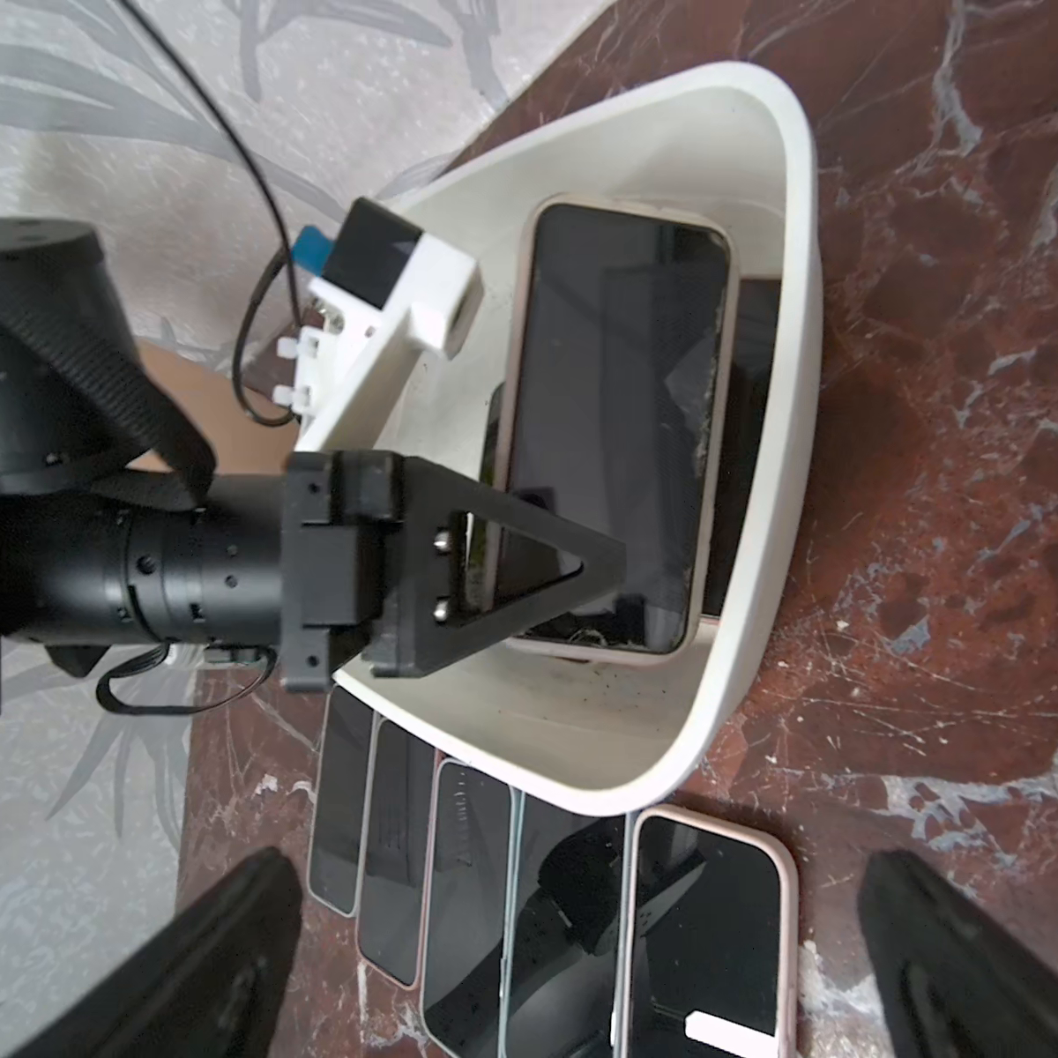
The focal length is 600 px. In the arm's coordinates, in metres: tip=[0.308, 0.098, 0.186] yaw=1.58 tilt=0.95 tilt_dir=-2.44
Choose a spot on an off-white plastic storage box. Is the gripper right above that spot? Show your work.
Off-white plastic storage box: at (797, 368)
Spot straight below the gripper: (897, 759)
Error right in the picture ≈ 0.003 m
Error up in the picture ≈ 0.119 m
Picture right, in the arm's axes = (cos(yaw), sin(yaw)) = (cos(1.58), sin(1.58)) = (-0.009, 1.000)
Picture up, in the arm's axes = (-sin(yaw), cos(yaw)) = (-1.000, -0.009)
Move = error right × picture right + error up × picture up = 0.003 × (-0.009, 1.000) + 0.119 × (-1.000, -0.009) = (-0.119, 0.002) m
Goal = tip + move = (0.308, 0.098) + (-0.119, 0.002) = (0.189, 0.100) m
Distance to move = √((-0.119)² + 0.002²) = 0.119 m
Lined up (within 0.02 m)? 0.119 ≥ 0.02, so no
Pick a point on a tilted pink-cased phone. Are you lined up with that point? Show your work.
Tilted pink-cased phone: at (611, 410)
Spot straight below the gripper: (897, 759)
Error right in the picture ≈ -0.081 m
Error up in the picture ≈ 0.132 m
Picture right, in the arm's axes = (cos(yaw), sin(yaw)) = (cos(1.58), sin(1.58)) = (-0.009, 1.000)
Picture up, in the arm's axes = (-sin(yaw), cos(yaw)) = (-1.000, -0.009)
Move = error right × picture right + error up × picture up = -0.081 × (-0.009, 1.000) + 0.132 × (-1.000, -0.009) = (-0.131, -0.082) m
Goal = tip + move = (0.308, 0.098) + (-0.131, -0.082) = (0.177, 0.016) m
Distance to move = √((-0.131)² + (-0.082)²) = 0.155 m
Lined up (within 0.02 m)? 0.155 ≥ 0.02, so no
